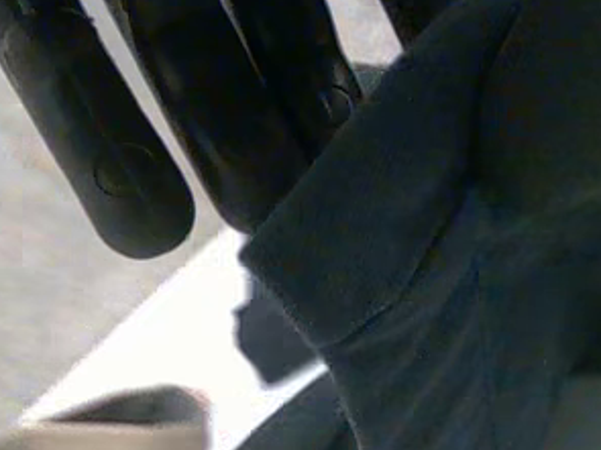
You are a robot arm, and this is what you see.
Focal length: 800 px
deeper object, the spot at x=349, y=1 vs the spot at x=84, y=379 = spot at x=349, y=1
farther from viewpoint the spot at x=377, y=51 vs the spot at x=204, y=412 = spot at x=377, y=51
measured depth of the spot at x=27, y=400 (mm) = 657
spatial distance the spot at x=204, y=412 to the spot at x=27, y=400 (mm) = 405
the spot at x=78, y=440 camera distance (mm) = 279
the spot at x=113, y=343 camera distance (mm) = 652
